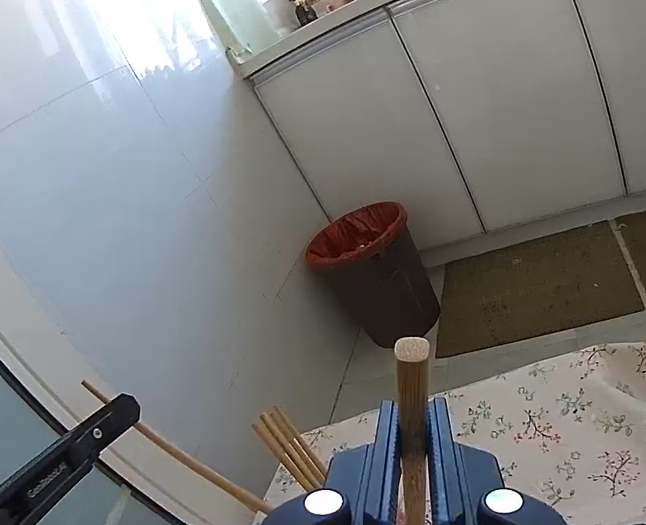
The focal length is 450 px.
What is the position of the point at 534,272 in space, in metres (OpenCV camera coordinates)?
(0.536, 0.019, 1.057)

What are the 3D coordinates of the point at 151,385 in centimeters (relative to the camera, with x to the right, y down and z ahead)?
(-28.3, 18.7, 66.9)

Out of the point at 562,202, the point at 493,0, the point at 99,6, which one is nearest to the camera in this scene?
the point at 99,6

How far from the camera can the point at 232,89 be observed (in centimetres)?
104.8

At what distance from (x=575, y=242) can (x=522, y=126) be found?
1.146 feet

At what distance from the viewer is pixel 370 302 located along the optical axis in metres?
1.058

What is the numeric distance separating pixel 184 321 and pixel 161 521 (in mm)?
362

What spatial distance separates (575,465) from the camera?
14.85 inches

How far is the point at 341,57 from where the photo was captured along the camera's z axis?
1006mm

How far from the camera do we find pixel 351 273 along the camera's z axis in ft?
3.311

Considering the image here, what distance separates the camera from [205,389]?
76.2cm

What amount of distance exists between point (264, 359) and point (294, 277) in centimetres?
24.2

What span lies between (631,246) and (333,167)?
2.641 feet

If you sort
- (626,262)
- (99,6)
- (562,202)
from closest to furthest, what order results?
(99,6), (626,262), (562,202)

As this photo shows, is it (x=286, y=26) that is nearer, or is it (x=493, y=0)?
(x=493, y=0)

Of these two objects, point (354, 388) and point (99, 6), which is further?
point (354, 388)

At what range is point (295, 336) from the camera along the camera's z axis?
3.356 feet

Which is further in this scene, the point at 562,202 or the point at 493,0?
the point at 562,202

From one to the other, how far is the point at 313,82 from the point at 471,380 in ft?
2.624

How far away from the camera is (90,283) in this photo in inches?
24.74

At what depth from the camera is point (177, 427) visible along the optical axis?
0.685 meters

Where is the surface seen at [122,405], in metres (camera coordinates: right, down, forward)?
(-0.118, 0.076, 0.230)

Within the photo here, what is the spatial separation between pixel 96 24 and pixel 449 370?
1.054m
